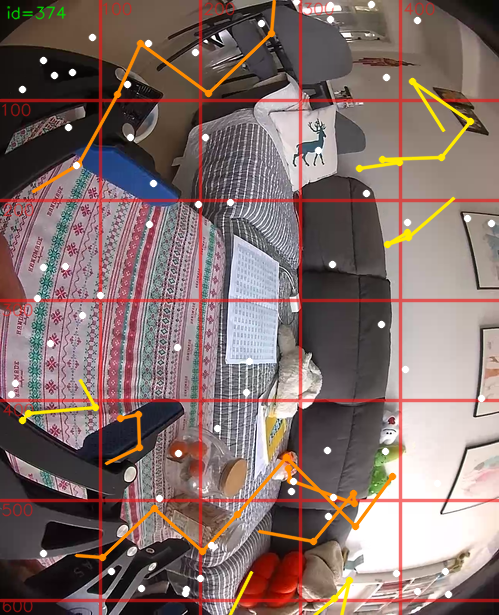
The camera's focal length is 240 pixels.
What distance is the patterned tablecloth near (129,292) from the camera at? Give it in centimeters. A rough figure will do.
Around 31 cm.
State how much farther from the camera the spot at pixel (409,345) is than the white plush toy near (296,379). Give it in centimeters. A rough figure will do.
Around 31 cm.
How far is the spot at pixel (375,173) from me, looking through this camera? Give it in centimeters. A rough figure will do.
Around 118 cm.
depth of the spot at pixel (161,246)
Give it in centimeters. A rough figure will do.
Around 37 cm.
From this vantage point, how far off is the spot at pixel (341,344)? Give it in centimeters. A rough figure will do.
Around 89 cm.
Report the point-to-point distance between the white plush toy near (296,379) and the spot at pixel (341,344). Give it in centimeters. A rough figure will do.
Around 34 cm.
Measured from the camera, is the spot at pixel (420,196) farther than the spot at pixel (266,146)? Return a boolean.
True
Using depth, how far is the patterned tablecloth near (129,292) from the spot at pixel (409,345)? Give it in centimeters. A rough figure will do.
Around 120 cm.
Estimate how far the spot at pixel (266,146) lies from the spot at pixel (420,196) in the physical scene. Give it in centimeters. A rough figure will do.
Around 107 cm.
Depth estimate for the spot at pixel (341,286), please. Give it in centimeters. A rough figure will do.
Around 95 cm.
